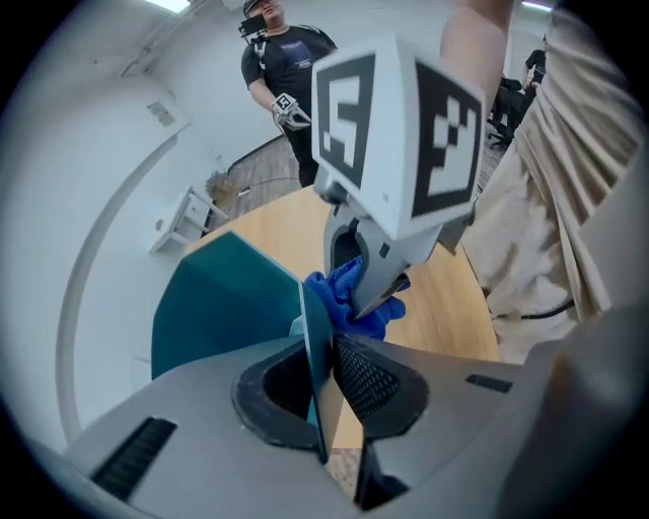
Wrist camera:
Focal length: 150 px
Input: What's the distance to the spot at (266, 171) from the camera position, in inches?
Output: The distance from the camera to the spot at (266, 171) is 95.1in.
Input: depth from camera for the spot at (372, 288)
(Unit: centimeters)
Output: The spot at (372, 288) sits 13.3cm from the camera.
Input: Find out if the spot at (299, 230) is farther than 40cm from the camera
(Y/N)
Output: Y
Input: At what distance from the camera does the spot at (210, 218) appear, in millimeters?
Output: The spot at (210, 218) has a depth from the camera of 2382mm.
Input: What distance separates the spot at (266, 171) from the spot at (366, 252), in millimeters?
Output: Taking depth into account, the spot at (266, 171) and the spot at (366, 252) are 2973mm apart.
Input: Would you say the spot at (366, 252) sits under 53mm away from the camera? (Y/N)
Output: N
